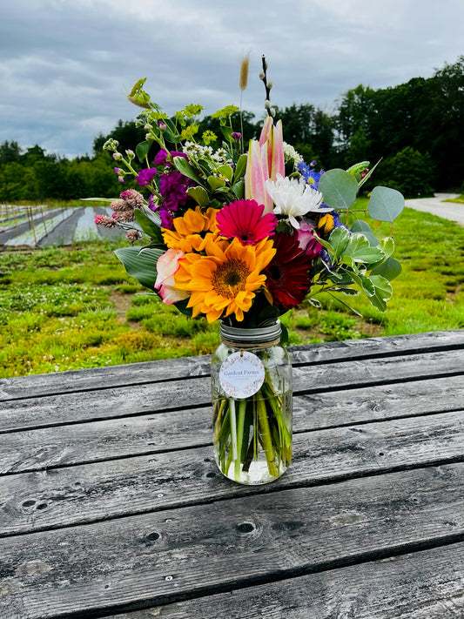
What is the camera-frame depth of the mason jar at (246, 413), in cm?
91.0
